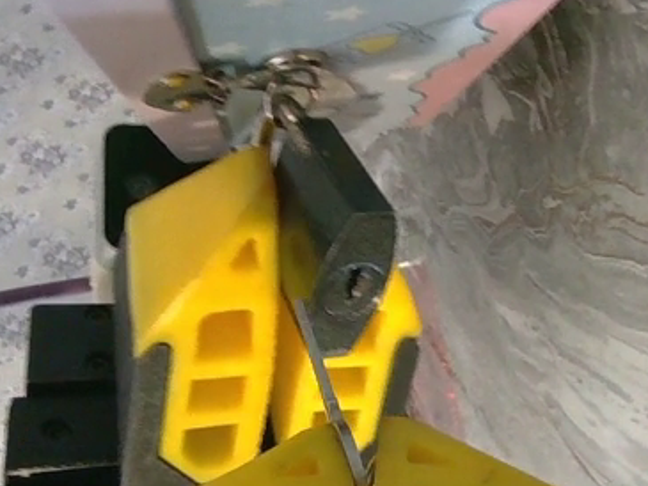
Q1. Looking at this photo, what's the depth of point (602,187)? (in cm)
A1. 14.9

Q2. Quick one: depth of point (148,316)? (in cm)
A2. 12.6

Q3. Check whether the distance from the camera to point (160,353) exceeds 7.4cm. Answer yes or no.
A3. yes

Q4. Work out how far point (254,380) is from the camera's viewpoint. (in cm)
A4. 13.6

Q5. Taking 30cm as the threshold, is point (616,224) beyond it from the camera? Answer yes or no.
A5. no

